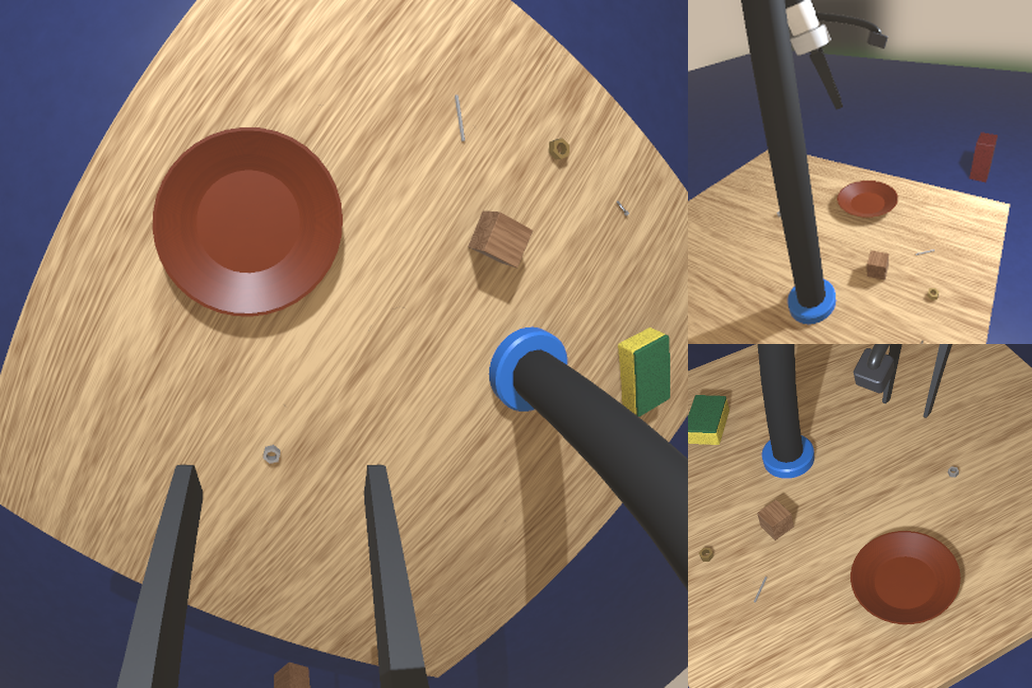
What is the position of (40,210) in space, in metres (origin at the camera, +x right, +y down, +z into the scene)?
(-0.774, -0.343, 0.948)

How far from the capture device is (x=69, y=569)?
1288 mm

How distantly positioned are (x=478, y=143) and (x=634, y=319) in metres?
0.28

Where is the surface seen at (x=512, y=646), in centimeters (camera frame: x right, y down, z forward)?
(81.2, 142.1, 171.6)

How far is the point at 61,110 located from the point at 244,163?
912 mm

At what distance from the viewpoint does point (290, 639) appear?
0.56 meters

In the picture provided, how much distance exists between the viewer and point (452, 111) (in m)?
0.38

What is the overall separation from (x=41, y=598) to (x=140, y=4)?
6.720 feet

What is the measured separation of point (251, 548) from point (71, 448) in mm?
240

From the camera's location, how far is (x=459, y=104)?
0.37m

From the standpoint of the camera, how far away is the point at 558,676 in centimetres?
192.7

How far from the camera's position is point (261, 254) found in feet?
1.29

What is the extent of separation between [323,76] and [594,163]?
293mm

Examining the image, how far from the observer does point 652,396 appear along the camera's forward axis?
1.524 ft

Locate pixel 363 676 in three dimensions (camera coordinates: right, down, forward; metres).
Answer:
(0.104, 1.462, 1.635)

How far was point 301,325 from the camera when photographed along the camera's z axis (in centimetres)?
42.2

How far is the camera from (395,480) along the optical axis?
488mm
